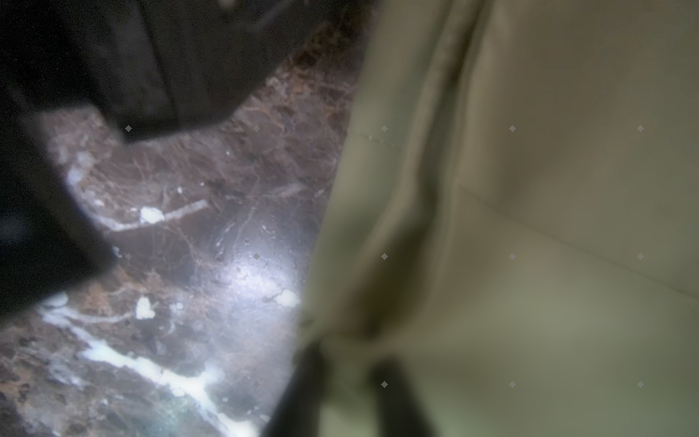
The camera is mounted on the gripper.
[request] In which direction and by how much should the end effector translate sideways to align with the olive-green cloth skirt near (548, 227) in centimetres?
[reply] 7 to the right
